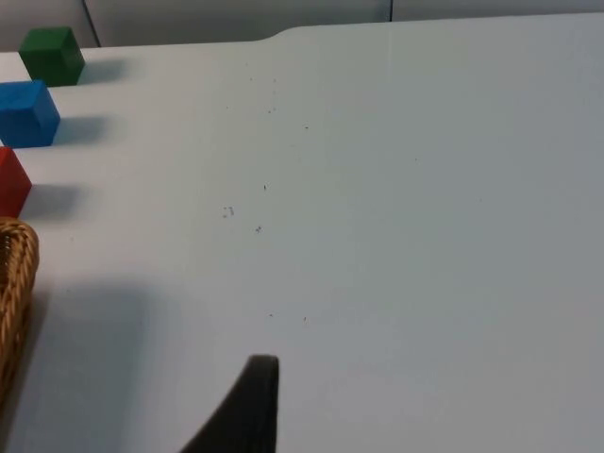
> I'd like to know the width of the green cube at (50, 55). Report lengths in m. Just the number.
0.071
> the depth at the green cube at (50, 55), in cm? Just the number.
66.2
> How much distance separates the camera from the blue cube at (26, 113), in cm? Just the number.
58.8
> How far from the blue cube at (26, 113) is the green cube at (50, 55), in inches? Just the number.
4.4
